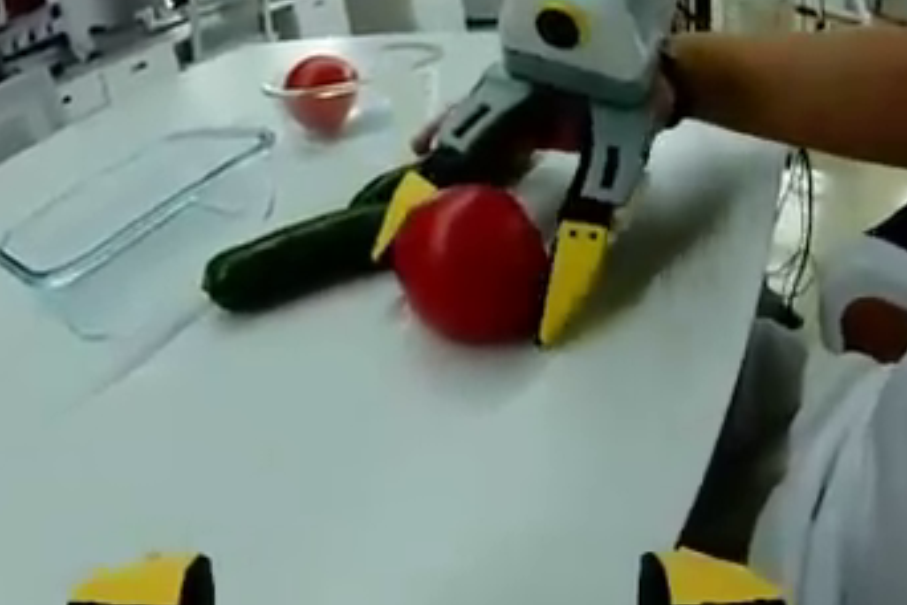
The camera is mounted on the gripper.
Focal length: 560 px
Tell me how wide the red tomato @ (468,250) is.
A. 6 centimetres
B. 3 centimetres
A
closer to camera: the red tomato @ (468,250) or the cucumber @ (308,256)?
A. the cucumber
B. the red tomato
B
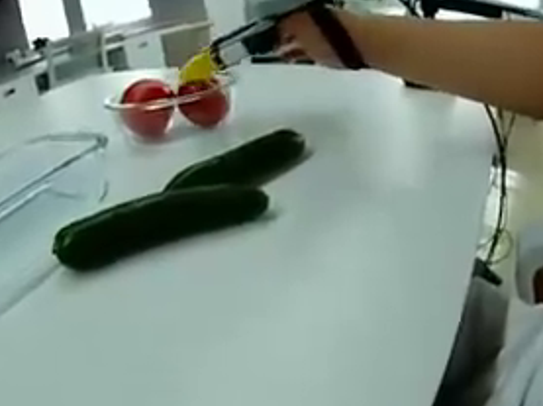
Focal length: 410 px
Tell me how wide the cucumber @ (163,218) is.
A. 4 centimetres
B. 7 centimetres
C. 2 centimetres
A
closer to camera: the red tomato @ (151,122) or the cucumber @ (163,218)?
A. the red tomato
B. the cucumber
B
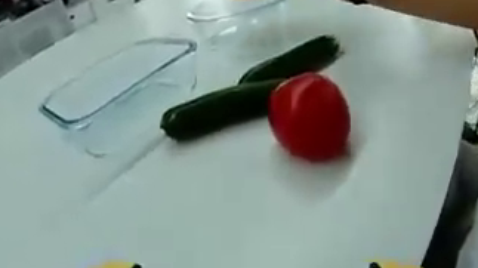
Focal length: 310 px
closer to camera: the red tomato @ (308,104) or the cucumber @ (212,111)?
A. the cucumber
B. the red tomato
B
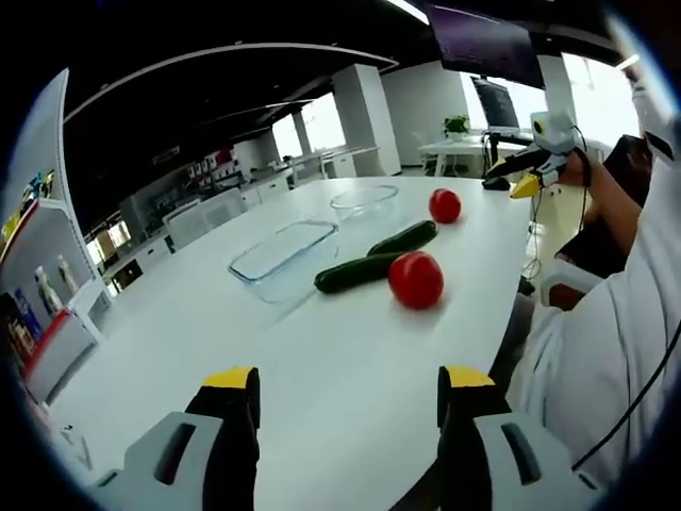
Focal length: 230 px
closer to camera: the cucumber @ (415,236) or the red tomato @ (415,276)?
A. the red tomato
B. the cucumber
A
